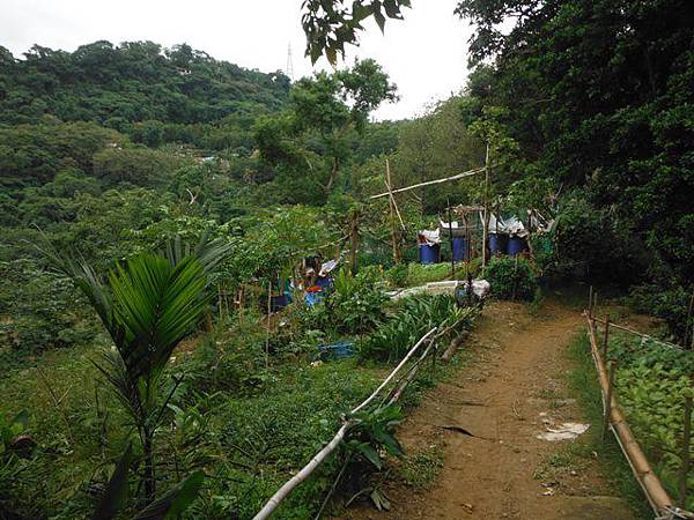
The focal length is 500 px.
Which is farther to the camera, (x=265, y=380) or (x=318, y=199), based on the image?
(x=318, y=199)

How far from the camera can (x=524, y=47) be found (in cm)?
1128

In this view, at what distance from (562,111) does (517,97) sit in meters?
4.68

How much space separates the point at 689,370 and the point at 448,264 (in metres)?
10.6

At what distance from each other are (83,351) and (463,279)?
307 inches

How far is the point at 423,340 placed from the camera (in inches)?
229

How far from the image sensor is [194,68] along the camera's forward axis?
56062 mm

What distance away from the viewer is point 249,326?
6242mm

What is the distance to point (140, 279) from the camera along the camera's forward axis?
1.88m

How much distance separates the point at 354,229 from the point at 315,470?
6.68 meters

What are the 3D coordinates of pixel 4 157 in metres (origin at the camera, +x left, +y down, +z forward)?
(18.38, -5.49, 27.00)

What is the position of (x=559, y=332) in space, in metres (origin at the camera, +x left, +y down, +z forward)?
(-3.72, 1.27, 8.83)

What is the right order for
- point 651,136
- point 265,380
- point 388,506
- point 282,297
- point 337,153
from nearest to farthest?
point 388,506 → point 265,380 → point 651,136 → point 282,297 → point 337,153

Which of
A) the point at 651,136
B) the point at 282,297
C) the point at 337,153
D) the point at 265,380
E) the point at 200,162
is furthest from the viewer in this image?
the point at 200,162

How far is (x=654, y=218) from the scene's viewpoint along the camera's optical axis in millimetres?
6461

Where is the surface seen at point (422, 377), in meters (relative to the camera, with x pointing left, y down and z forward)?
(-0.84, 1.30, 5.59)

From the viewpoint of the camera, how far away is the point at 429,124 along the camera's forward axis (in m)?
23.0

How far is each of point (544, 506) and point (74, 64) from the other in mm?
54078

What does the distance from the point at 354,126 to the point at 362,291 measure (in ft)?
52.5

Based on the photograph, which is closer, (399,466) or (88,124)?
(399,466)

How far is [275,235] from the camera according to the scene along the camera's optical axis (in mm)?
7070

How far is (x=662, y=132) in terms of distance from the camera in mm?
6055

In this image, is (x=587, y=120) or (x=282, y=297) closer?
(x=587, y=120)
